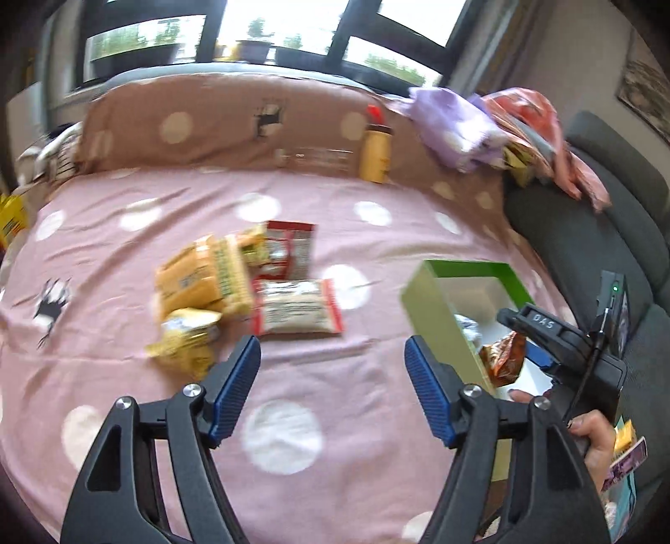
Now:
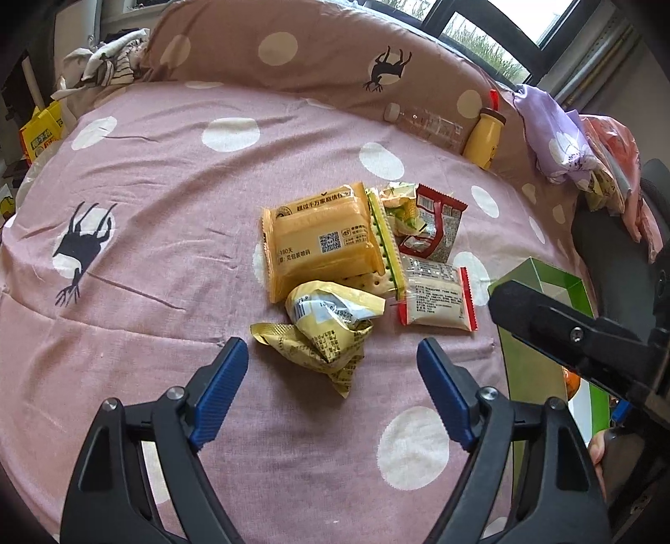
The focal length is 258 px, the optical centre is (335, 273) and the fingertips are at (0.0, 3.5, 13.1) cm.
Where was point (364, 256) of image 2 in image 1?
[206, 288]
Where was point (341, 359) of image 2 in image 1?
[182, 361]
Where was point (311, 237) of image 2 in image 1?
[176, 281]
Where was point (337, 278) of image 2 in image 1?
[198, 306]
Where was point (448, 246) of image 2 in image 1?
[303, 264]
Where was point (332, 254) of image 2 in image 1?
[187, 290]
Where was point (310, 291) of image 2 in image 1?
[170, 318]
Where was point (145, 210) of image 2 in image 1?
[86, 281]
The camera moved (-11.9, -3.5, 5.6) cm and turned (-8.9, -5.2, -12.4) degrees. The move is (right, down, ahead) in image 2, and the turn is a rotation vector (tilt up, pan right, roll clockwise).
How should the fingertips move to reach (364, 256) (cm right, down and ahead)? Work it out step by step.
Same point in image 1: (206, 288)
Lens distortion: too large to triangulate
Depth: about 17.4 cm
Right of the camera = (x - centre x) * depth / focal length = (364 - 335) * 17.4 / 258 = 2.0 cm
Down from the camera = (y - centre y) * depth / focal length = (256 - 273) * 17.4 / 258 = -1.1 cm
From the fingertips = (right, down, depth) - fingertips = (2.0, -1.1, 17.4) - (0.0, 3.5, 13.1) = (2.0, -4.6, 4.3) cm
Would the fingertips close on that exact spot? no
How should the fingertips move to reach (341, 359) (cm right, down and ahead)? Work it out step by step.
Same point in image 1: (182, 361)
Lens distortion: too large to triangulate
Depth: about 13.1 cm
Right of the camera = (x - centre x) * depth / focal length = (341 - 335) * 13.1 / 258 = 0.3 cm
Down from the camera = (y - centre y) * depth / focal length = (359 - 273) * 13.1 / 258 = 4.4 cm
From the fingertips = (right, down, depth) - fingertips = (0.3, 4.4, 13.1) - (0.0, 3.5, 13.1) = (0.3, 0.9, 0.0) cm
Would the fingertips close on that exact spot? maybe
